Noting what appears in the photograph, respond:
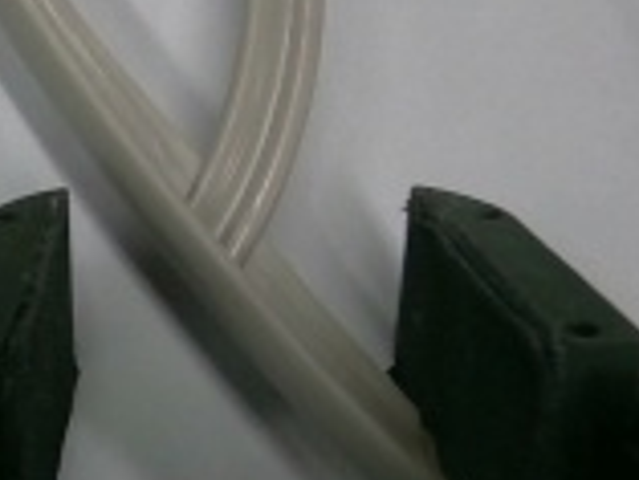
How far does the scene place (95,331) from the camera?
0.345 ft

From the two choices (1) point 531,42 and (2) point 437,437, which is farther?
(1) point 531,42

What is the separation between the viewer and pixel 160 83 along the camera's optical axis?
112mm

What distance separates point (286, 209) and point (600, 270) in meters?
0.041

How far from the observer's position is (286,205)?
11.3 cm

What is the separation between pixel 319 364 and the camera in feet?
0.329

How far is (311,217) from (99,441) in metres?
0.038

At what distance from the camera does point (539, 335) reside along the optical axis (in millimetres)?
73

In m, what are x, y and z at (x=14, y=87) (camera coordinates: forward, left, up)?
(0.107, 0.039, 0.019)

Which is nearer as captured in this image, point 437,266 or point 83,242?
point 437,266

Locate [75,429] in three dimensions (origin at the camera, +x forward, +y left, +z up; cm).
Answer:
(10.3, 2.9, -2.3)

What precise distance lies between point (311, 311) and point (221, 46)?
0.038 m

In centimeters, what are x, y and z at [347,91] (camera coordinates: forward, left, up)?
(11.8, -0.3, 2.0)

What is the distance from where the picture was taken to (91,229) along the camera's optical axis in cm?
10.7

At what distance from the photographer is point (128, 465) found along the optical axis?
10.4 centimetres

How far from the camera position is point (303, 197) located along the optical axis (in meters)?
0.114

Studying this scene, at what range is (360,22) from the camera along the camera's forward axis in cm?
12.0

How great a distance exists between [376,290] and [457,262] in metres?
0.032

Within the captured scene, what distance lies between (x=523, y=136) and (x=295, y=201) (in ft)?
0.105

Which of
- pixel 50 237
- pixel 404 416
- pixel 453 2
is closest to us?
pixel 50 237

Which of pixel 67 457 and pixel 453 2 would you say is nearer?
pixel 67 457

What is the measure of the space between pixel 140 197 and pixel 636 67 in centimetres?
7.1

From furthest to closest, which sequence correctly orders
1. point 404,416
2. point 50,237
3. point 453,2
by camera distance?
point 453,2 → point 404,416 → point 50,237
